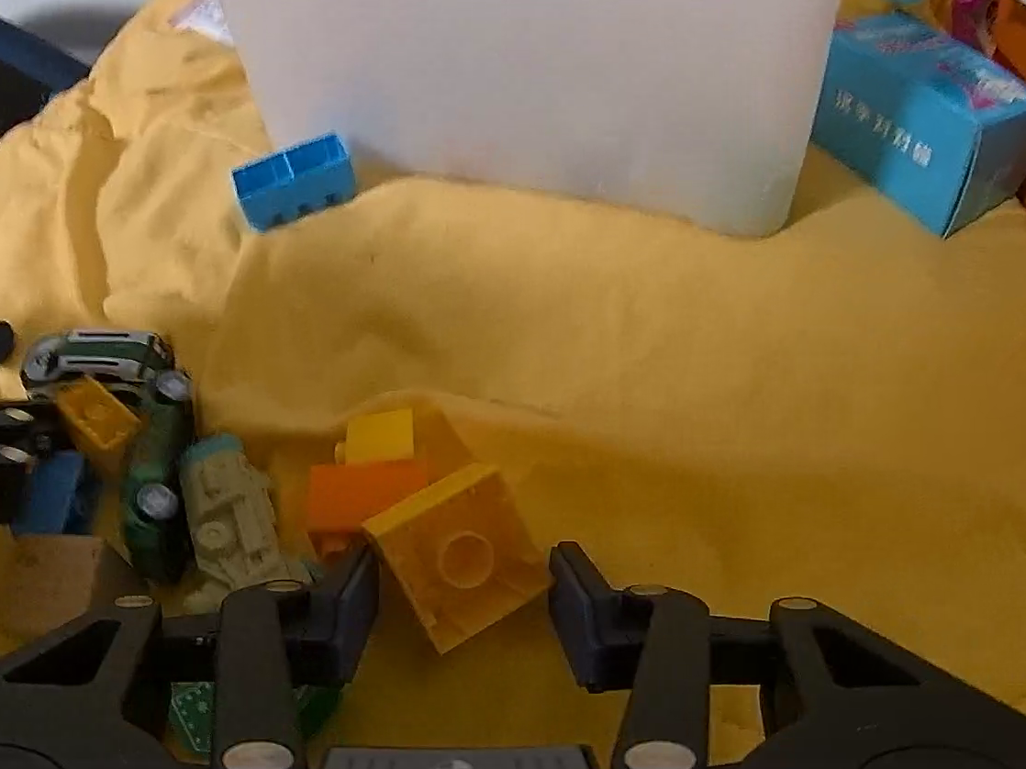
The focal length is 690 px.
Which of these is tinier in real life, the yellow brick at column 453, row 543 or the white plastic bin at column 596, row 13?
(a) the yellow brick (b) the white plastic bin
a
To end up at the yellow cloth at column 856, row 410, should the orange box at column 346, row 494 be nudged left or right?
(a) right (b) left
a
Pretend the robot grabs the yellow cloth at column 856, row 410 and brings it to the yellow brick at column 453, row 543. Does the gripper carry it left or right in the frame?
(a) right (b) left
b
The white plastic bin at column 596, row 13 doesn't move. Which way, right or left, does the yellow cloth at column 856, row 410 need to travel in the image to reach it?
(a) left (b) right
a
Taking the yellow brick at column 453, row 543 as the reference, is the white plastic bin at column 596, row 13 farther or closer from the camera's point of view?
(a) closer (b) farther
b
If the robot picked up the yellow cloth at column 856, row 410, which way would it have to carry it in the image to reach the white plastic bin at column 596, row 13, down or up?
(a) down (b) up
b
